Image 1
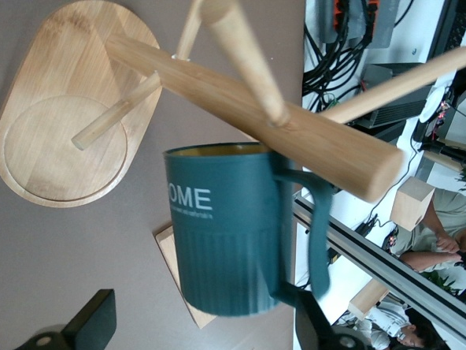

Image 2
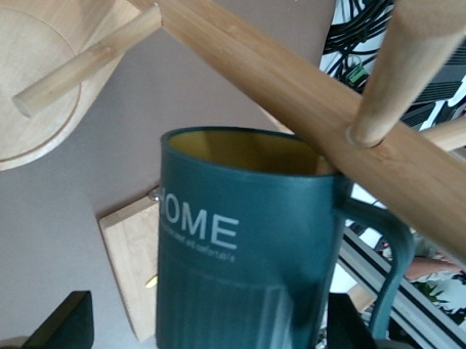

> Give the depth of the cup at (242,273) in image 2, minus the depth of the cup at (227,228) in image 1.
-0.9in.
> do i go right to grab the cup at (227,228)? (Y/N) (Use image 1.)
Y.
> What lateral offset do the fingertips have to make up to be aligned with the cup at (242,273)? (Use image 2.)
0.5in right.
